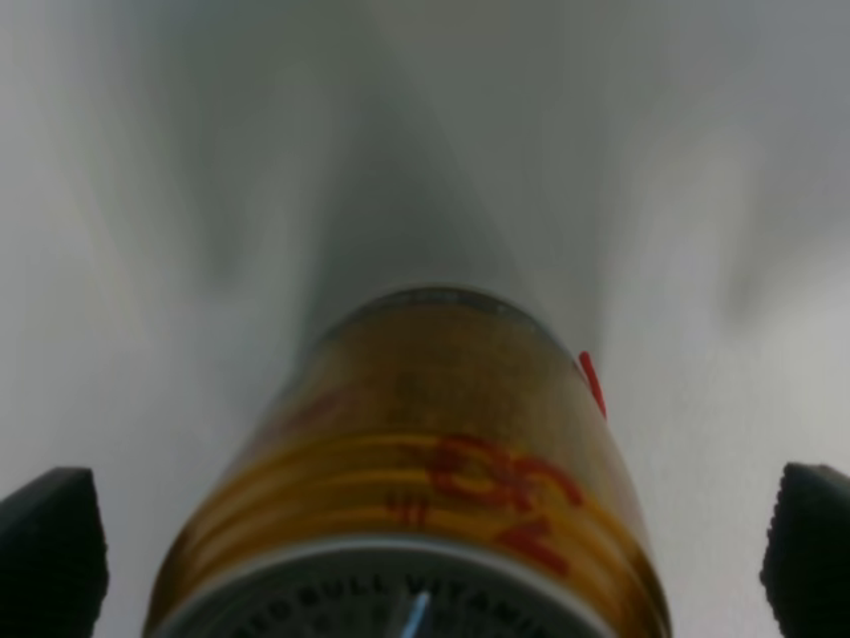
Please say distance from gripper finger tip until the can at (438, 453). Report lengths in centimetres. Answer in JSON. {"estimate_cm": 4.3}
